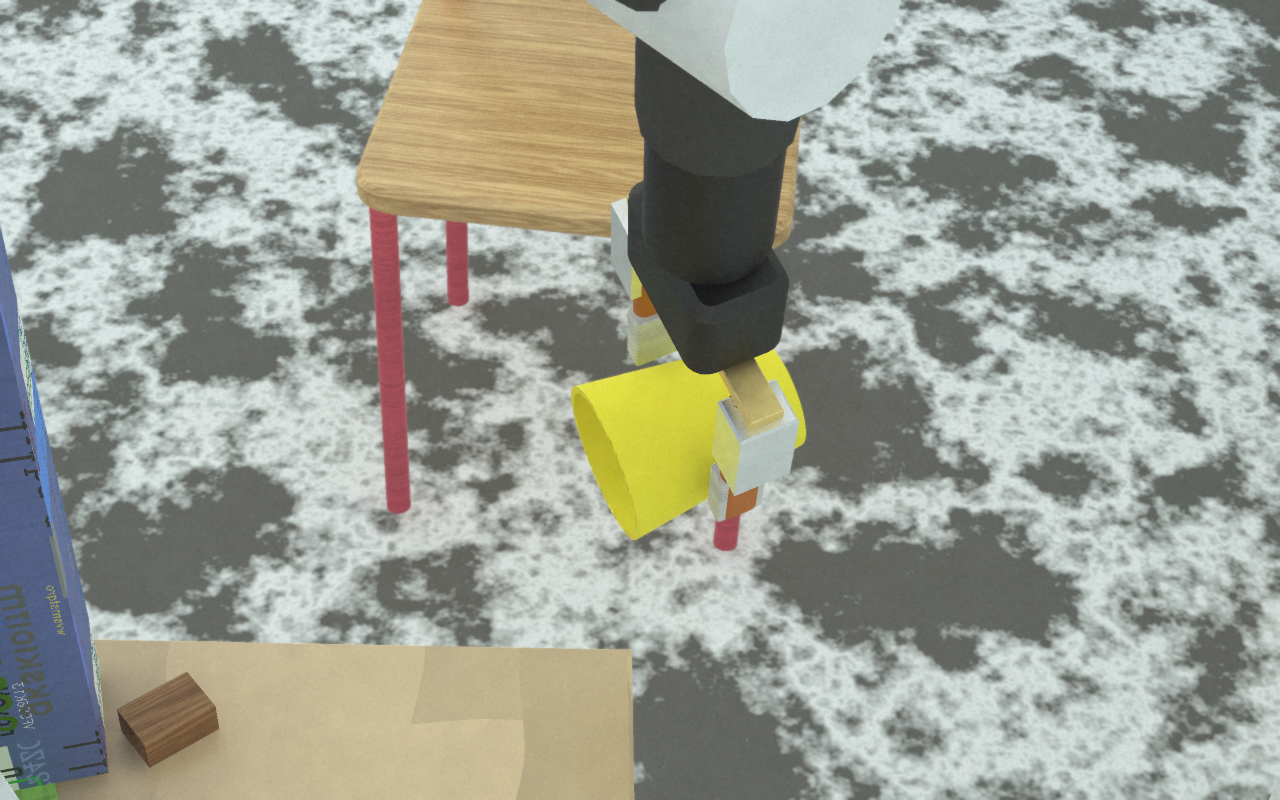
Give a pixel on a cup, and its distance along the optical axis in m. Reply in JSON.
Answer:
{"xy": [658, 437], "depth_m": 0.722}

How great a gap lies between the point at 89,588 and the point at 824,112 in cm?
133.0

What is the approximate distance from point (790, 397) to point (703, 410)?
37mm

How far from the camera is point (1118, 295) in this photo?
253.0cm

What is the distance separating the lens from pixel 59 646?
694 millimetres

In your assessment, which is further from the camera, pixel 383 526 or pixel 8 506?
pixel 383 526

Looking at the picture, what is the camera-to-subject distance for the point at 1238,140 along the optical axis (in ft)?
9.257

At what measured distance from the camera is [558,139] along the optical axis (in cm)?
193.3

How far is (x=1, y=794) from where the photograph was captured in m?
0.610

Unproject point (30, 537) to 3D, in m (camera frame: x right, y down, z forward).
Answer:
(-0.212, 0.048, 0.654)

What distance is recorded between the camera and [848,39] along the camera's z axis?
50.4 centimetres

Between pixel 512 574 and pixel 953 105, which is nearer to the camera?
pixel 512 574

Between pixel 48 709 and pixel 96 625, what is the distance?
1359 mm

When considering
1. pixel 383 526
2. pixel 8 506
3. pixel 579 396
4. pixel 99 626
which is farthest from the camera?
pixel 383 526

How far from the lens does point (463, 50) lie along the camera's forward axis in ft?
6.724

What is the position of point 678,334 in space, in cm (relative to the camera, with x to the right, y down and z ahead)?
(1.3, -2.2, 64.3)

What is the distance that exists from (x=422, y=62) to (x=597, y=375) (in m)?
0.504

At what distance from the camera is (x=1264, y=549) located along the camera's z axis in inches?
86.25
